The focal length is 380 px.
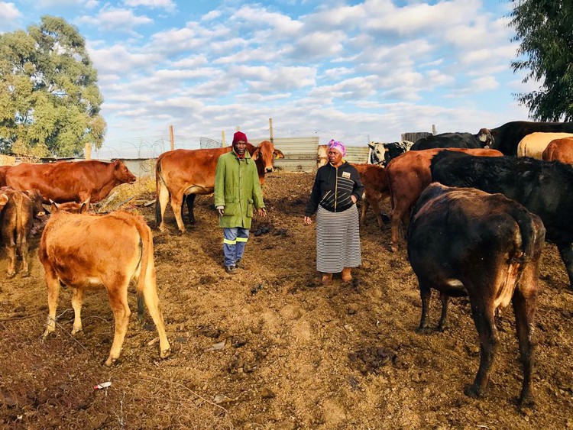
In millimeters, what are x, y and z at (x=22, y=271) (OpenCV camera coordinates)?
(-4822, 1033, 6930)

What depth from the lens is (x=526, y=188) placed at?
537 centimetres

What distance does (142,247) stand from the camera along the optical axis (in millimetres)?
3926

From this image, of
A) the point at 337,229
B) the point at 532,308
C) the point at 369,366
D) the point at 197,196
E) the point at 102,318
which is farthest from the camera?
the point at 197,196

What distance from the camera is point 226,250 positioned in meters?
6.54

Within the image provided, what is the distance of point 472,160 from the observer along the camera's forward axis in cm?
618

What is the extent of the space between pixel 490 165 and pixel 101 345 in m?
5.89

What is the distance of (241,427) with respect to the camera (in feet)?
9.84

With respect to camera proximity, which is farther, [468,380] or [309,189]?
[309,189]

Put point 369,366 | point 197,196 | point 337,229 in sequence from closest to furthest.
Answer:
point 369,366, point 337,229, point 197,196

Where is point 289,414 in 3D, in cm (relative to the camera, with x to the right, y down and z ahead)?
(3, 166, 315)

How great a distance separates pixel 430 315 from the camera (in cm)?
465

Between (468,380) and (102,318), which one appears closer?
(468,380)

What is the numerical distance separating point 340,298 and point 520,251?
2.81 m

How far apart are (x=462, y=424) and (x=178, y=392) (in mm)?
2386

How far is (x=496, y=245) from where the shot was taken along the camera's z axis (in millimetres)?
2867

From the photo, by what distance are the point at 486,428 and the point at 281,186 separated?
10.9m

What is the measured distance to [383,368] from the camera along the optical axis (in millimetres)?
3688

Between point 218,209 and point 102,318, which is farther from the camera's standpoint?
point 218,209

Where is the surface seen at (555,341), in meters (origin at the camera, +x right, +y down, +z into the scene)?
(2.85, 1.33, 4.02)

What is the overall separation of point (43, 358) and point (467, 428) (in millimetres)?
4003

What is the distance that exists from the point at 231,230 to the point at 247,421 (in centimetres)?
381

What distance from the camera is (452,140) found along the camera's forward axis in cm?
1111
